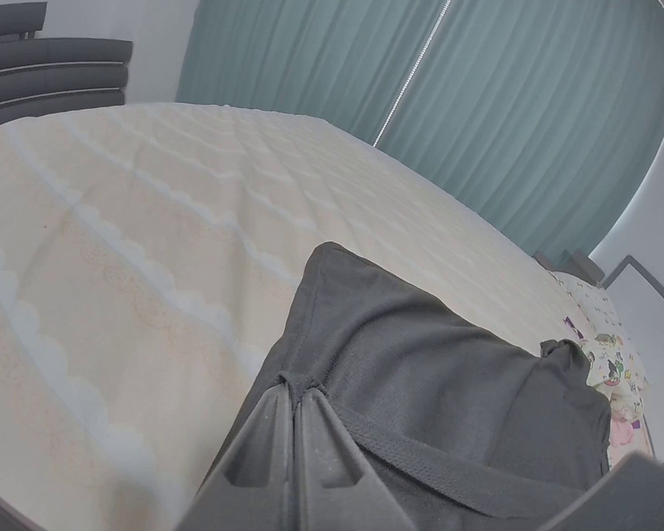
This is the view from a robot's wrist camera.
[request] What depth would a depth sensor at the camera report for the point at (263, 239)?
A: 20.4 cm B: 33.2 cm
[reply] A
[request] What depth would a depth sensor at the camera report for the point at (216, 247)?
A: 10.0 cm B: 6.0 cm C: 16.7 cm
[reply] C
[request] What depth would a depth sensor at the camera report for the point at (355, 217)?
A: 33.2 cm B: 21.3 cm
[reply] A
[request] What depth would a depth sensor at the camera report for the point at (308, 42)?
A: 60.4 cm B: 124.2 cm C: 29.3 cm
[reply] B
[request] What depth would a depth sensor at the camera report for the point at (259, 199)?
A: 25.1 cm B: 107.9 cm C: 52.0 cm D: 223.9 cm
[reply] A
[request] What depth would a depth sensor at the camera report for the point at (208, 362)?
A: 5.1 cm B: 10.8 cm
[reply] B
